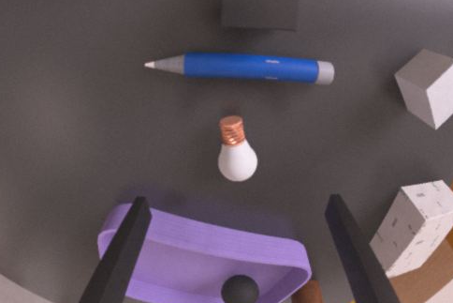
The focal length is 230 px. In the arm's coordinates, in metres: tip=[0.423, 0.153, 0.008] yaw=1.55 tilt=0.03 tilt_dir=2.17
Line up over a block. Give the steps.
Block: pixel (431, 86)
Going straight down, the gripper lands at: (236, 165)
Gap right in the image ≈ 0.118 m
Gap up in the image ≈ 0.055 m
Image right, in the arm's axes = (cos(yaw), sin(yaw)) = (cos(1.55), sin(1.55)) = (0.021, 1.000)
Image up, in the arm's axes = (-sin(yaw), cos(yaw)) = (-1.000, 0.021)
Move = gap right × image right + gap up × image up = 0.118 × (0.021, 1.000) + 0.055 × (-1.000, 0.021) = (-0.053, 0.119) m
Target = tip + move = (0.423, 0.153) + (-0.053, 0.119) = (0.370, 0.272) m
Distance to move = √((-0.053)² + 0.119²) = 0.130 m
Lined up already (within 0.02 m)? 0.130 ≥ 0.02, so no
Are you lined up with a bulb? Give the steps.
Bulb: pixel (235, 151)
Going straight down, the gripper lands at: (236, 165)
Gap right in the image ≈ 0.000 m
Gap up in the image ≈ 0.008 m
Image right, in the arm's axes = (cos(yaw), sin(yaw)) = (cos(1.55), sin(1.55)) = (0.021, 1.000)
Image up, in the arm's axes = (-sin(yaw), cos(yaw)) = (-1.000, 0.021)
Move = gap right × image right + gap up × image up = 0.000 × (0.021, 1.000) + 0.008 × (-1.000, 0.021) = (-0.008, 0.000) m
Target = tip + move = (0.423, 0.153) + (-0.008, 0.000) = (0.415, 0.153) m
Distance to move = √((-0.008)² + 0.000²) = 0.008 m
Lined up (within 0.02 m)? 0.008 < 0.02, so yes
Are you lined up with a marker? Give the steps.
Marker: pixel (247, 67)
Going straight down, the gripper lands at: (236, 165)
Gap right in the image ≈ 0.007 m
Gap up in the image ≈ 0.056 m
Image right, in the arm's axes = (cos(yaw), sin(yaw)) = (cos(1.55), sin(1.55)) = (0.021, 1.000)
Image up, in the arm's axes = (-sin(yaw), cos(yaw)) = (-1.000, 0.021)
Move = gap right × image right + gap up × image up = 0.007 × (0.021, 1.000) + 0.056 × (-1.000, 0.021) = (-0.056, 0.008) m
Target = tip + move = (0.423, 0.153) + (-0.056, 0.008) = (0.367, 0.161) m
Distance to move = √((-0.056)² + 0.008²) = 0.057 m
Lined up (within 0.02 m)? 0.057 ≥ 0.02, so no
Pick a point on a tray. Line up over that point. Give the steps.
Tray: pixel (207, 273)
Going straight down, the gripper lands at: (236, 165)
Gap right in the image ≈ -0.033 m
Gap up in the image ≈ -0.171 m
Image right, in the arm's axes = (cos(yaw), sin(yaw)) = (cos(1.55), sin(1.55)) = (0.021, 1.000)
Image up, in the arm's axes = (-sin(yaw), cos(yaw)) = (-1.000, 0.021)
Move = gap right × image right + gap up × image up = -0.033 × (0.021, 1.000) + (-0.171) × (-1.000, 0.021) = (0.170, -0.037) m
Target = tip + move = (0.423, 0.153) + (0.170, -0.037) = (0.593, 0.116) m
Distance to move = √(0.170² + (-0.037)²) = 0.174 m
Lined up already (within 0.02 m)? 0.174 ≥ 0.02, so no
